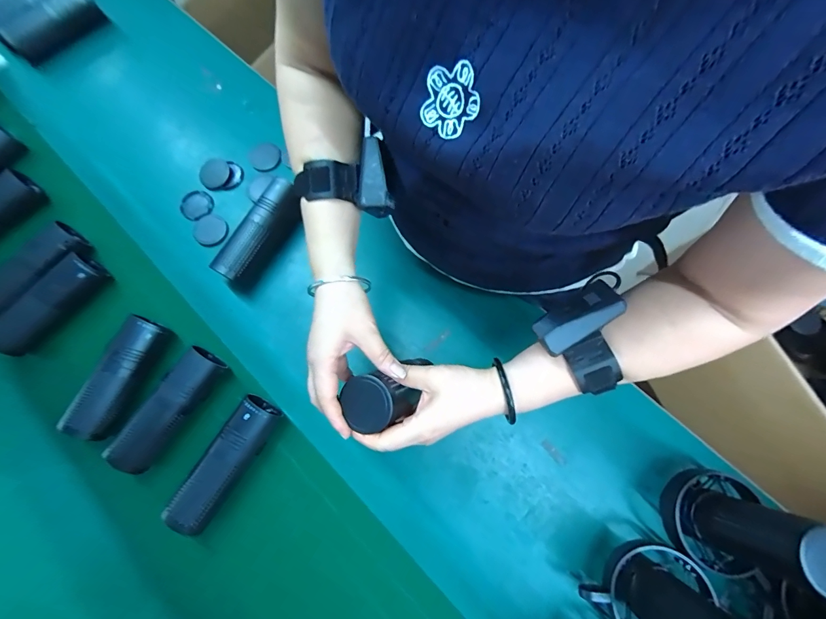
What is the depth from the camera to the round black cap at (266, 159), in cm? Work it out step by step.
Edge pixels: (248, 157), (281, 157)
True span across the view ≈ 5.3 cm
Apparent span = 281 − 248 = 33 px
Focal length ≈ 370 px
Distance from the camera = focal length × true span ÷ apparent span = 370 × 5.3 ÷ 33 = 59.4 cm
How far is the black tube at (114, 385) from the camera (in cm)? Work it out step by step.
Edge pixels: (154, 322), (78, 438)
True span across the view ≈ 18.5 cm
Apparent span = √((154 − 78)² + (438 − 322)²) = 139 px
Distance from the camera = focal length × true span ÷ apparent span = 370 × 18.5 ÷ 139 = 49.2 cm
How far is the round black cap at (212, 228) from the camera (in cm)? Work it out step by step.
Edge pixels: (192, 230), (228, 230)
True span across the view ≈ 5.7 cm
Apparent span = 228 − 192 = 36 px
Distance from the camera = focal length × true span ÷ apparent span = 370 × 5.7 ÷ 36 = 58.6 cm
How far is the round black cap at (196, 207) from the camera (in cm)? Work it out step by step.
Edge pixels: (179, 206), (214, 206)
True span across the view ≈ 5.5 cm
Apparent span = 214 − 179 = 35 px
Distance from the camera = focal length × true span ÷ apparent span = 370 × 5.5 ÷ 35 = 58.1 cm
